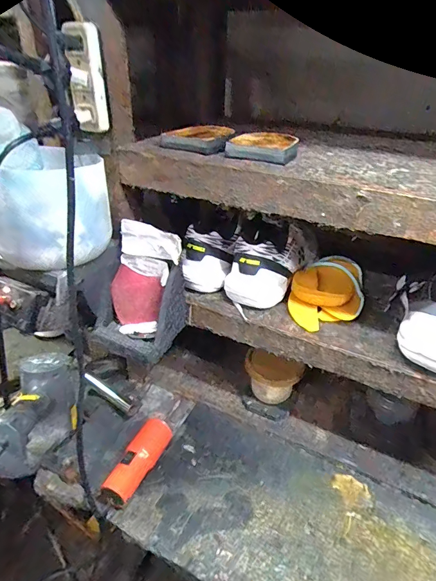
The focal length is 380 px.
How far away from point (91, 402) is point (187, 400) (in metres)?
0.17

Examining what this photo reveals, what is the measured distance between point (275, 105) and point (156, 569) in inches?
44.64

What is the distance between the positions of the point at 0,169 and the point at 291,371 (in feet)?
1.55

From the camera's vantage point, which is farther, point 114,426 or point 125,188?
point 114,426

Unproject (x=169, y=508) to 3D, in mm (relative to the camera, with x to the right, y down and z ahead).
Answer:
(-65, 293, 509)

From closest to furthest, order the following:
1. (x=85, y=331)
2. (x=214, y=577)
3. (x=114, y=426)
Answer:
(x=214, y=577)
(x=85, y=331)
(x=114, y=426)

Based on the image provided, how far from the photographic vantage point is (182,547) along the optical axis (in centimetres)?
46.8

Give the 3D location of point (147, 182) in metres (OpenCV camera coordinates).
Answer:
(-0.089, -0.137, 0.478)

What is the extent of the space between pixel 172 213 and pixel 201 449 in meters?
0.36

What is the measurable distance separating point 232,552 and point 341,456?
0.698 ft

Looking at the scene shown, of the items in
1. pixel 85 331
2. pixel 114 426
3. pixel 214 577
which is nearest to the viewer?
pixel 214 577

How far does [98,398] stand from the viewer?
657mm

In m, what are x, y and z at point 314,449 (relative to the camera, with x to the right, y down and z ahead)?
(0.148, 0.245, 0.584)

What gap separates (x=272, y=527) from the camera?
49.0 centimetres

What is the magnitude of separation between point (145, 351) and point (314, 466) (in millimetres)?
305

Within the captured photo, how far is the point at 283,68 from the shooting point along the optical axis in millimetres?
693

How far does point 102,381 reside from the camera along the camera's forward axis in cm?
72.6

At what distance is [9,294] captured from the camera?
1.569 ft

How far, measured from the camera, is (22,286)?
501 mm

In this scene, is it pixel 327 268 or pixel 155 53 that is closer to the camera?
pixel 327 268

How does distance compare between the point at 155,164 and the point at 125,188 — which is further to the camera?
the point at 125,188

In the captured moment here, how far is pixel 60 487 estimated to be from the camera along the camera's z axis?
53.8cm

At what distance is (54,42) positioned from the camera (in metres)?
0.41
